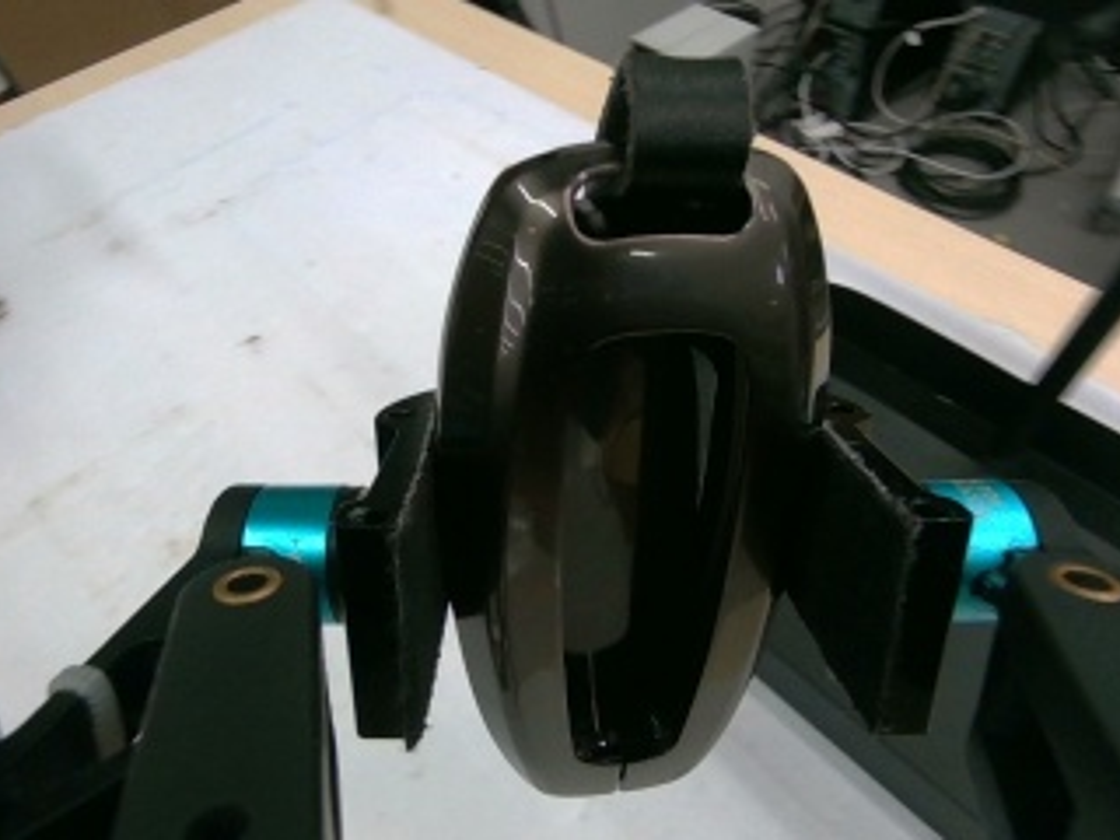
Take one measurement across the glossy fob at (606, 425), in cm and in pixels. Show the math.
Physical span ≈ 4.1 cm
Edges: (437, 410), (807, 443)
Span in pixels = √((807 − 437)² + (443 − 410)²) = 371 px
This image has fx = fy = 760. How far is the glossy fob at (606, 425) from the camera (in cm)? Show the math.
Depth = focal length × physical span ÷ span in pixels = 760 × 4.1 ÷ 371 = 8.4 cm
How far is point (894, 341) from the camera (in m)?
0.326
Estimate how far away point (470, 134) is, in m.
0.477
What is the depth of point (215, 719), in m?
0.052
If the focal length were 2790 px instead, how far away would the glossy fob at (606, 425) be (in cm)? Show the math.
Depth = focal length × physical span ÷ span in pixels = 2790 × 4.1 ÷ 371 = 30.8 cm
